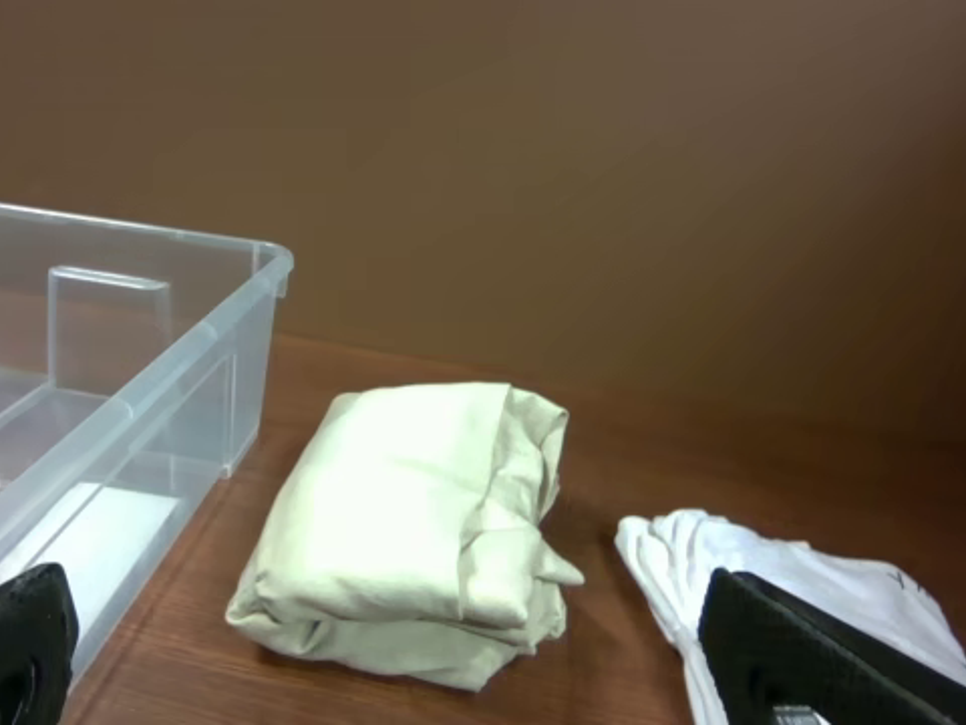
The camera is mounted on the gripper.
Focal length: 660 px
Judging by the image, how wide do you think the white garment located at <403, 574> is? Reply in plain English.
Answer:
My estimate is 5.7 inches.
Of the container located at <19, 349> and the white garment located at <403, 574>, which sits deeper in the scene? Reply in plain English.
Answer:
The container.
